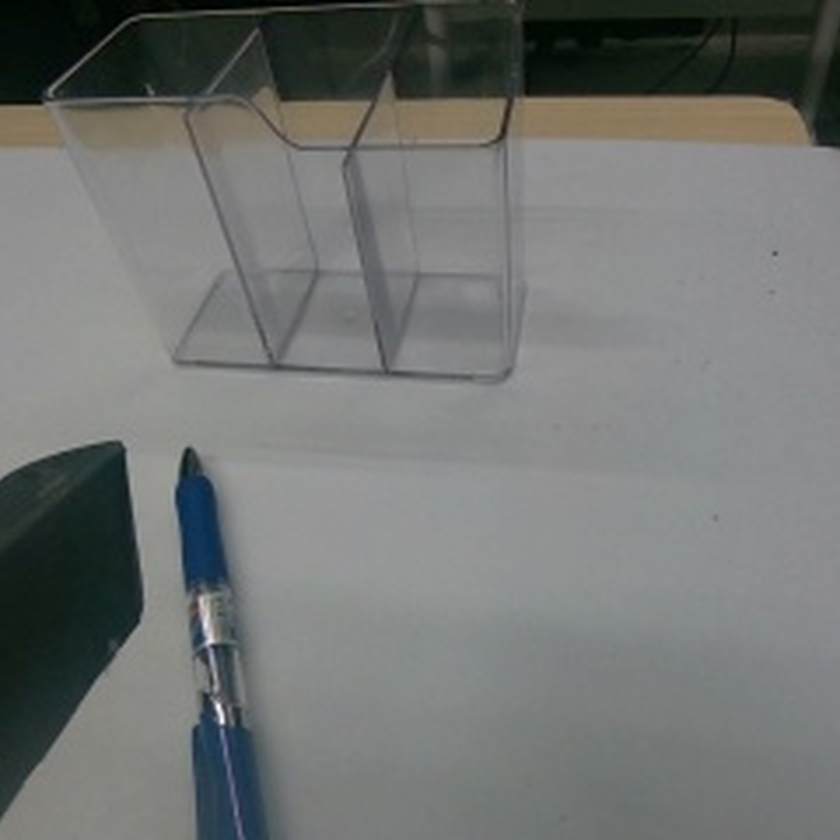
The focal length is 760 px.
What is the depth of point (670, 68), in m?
1.815
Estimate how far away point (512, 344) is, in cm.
24.9
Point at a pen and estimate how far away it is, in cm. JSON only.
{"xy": [229, 803], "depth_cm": 16.7}
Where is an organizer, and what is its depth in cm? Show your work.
Pixel: (334, 110)
Edges: (93, 195), (517, 190)
Size in pixels = sqrt((517 - 93)^2 + (195 - 190)^2) = 424 px
True size ≈ 12.6 cm
Distance from the camera = focal length * true size / size in pixels = 760 * 12.6 / 424 = 22.6 cm
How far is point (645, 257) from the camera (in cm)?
29.8
